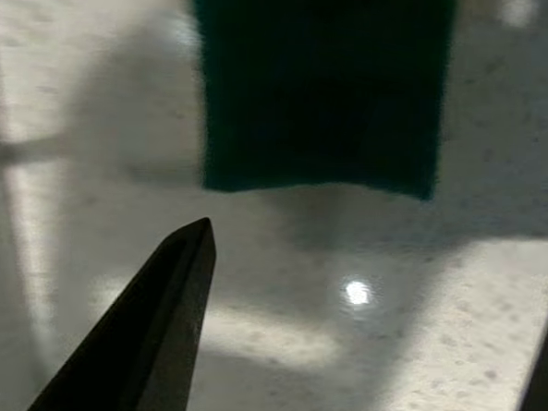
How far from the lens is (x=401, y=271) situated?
166mm

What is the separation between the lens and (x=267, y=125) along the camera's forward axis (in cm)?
13.6

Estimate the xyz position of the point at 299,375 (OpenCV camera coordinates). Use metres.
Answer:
(0.009, 0.054, 0.188)

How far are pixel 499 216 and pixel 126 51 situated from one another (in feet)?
0.334

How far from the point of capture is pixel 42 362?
196mm

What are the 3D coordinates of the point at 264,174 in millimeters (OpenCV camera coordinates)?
(-1, -7, 138)

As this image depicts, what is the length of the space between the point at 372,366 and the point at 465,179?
6.8 cm

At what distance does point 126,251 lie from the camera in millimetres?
177

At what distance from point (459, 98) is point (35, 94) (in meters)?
0.103

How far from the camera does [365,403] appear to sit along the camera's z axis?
0.620 ft

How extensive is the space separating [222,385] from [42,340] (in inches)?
2.24

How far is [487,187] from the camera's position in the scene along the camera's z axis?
0.151 meters

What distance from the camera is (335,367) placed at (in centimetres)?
18.4

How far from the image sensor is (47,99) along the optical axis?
15.9cm

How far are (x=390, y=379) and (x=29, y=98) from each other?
128 millimetres

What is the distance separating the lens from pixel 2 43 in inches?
6.05

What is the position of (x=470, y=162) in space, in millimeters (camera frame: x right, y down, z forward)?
(50, -11, 148)
